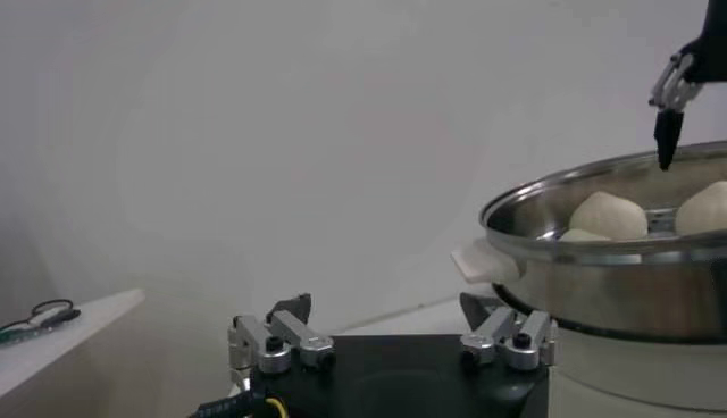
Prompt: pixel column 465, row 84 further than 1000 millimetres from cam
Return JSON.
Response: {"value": false}

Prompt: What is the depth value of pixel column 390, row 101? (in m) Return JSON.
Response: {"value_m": 0.651}

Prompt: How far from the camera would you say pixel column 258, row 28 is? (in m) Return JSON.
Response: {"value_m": 0.629}

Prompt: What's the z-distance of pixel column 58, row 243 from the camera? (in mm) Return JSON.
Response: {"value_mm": 699}

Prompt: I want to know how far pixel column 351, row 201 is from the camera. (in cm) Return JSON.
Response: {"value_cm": 68.3}

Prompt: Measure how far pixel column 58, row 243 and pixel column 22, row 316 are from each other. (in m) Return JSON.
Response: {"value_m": 0.171}

